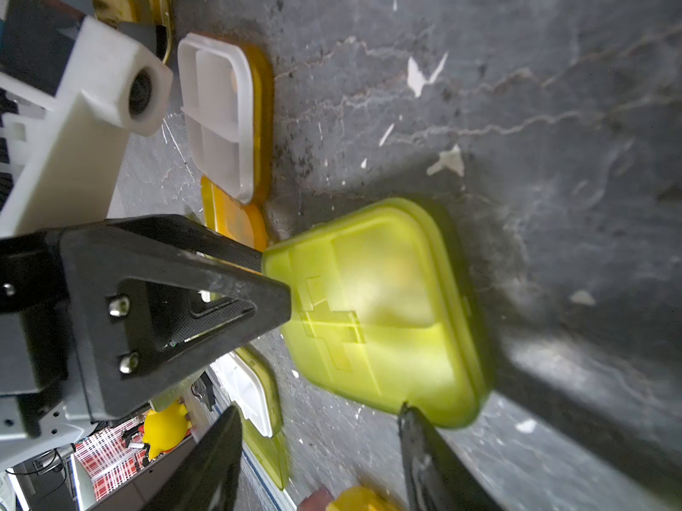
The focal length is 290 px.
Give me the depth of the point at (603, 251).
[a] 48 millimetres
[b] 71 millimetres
[b] 71 millimetres
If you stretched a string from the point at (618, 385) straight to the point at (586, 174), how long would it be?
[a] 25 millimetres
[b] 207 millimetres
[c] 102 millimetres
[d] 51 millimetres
[d] 51 millimetres
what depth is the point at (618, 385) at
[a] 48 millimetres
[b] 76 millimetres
[b] 76 millimetres
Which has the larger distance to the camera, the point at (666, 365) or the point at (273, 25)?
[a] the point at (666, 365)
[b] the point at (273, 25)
[b] the point at (273, 25)
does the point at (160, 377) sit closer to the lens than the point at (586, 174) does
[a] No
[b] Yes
[a] No
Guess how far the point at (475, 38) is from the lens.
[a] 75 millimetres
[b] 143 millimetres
[a] 75 millimetres
